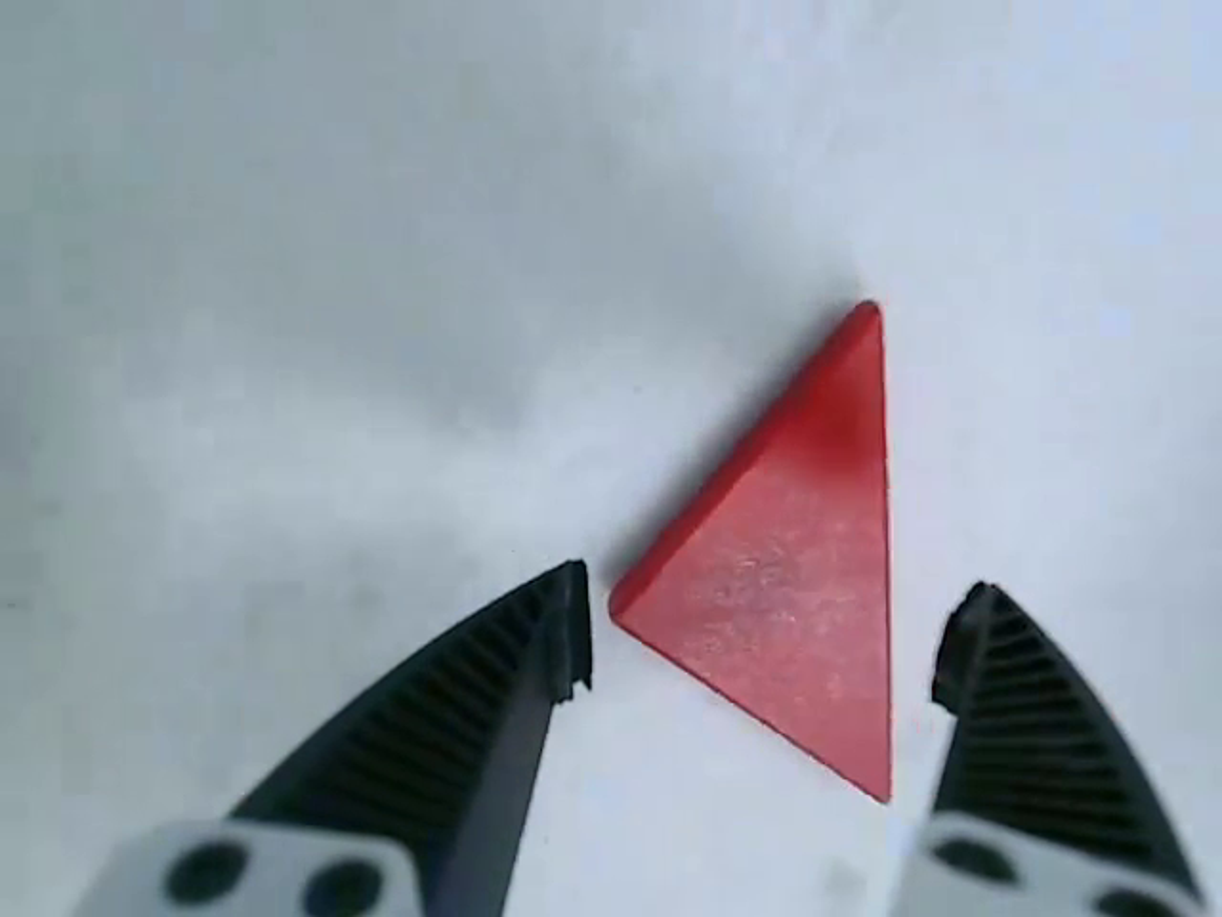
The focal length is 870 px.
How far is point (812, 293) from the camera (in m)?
0.160
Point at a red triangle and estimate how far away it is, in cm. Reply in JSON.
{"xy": [760, 593], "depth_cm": 17.7}
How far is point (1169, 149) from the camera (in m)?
0.170
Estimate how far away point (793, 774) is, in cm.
19.5
